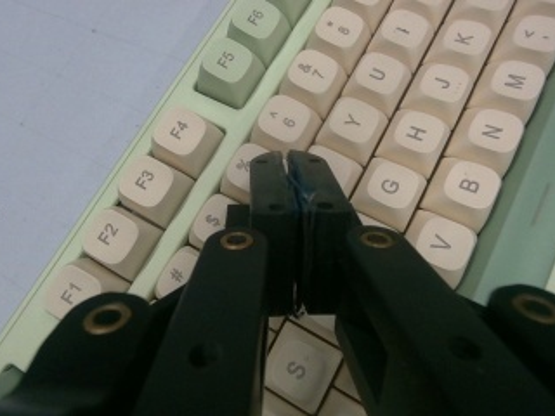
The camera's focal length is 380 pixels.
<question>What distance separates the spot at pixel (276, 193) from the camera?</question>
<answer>87mm</answer>
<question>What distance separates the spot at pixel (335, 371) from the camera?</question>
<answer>98mm</answer>
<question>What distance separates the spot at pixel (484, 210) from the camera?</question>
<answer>104mm</answer>
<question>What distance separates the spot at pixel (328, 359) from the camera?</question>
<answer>98mm</answer>
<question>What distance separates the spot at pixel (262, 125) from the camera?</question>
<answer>116mm</answer>
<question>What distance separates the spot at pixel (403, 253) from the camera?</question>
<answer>74mm</answer>
